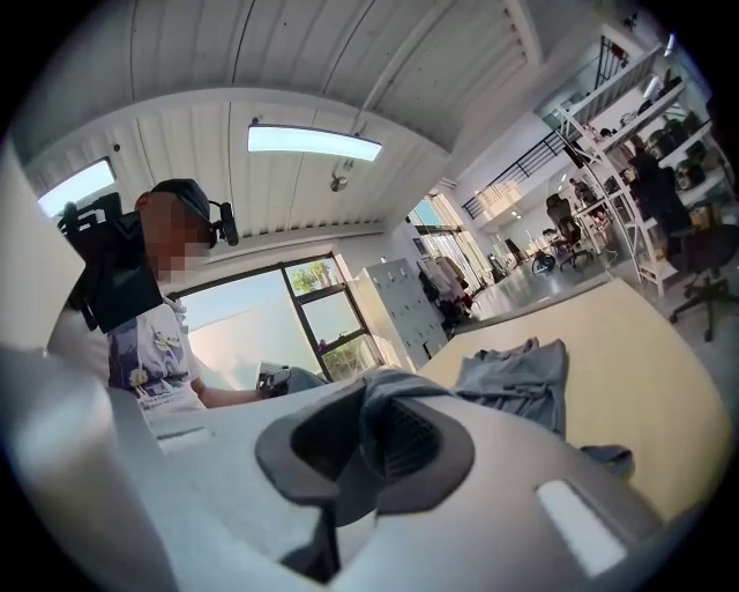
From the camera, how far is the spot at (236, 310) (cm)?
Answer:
210.6 centimeters.
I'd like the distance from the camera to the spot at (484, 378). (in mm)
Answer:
474 millimeters.
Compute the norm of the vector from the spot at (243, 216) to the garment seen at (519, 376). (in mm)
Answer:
2677 millimeters.
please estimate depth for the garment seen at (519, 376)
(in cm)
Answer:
38.8 centimeters.
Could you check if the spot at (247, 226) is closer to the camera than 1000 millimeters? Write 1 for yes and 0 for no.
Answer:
0
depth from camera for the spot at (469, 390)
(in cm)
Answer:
46.5 centimeters.
